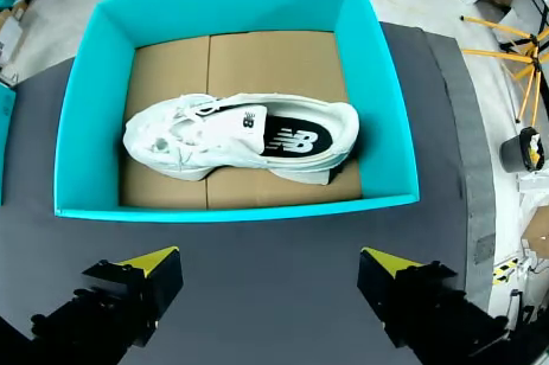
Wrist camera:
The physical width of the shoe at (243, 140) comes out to 7.5 centimetres.
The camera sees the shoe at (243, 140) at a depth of 23.9 centimetres.
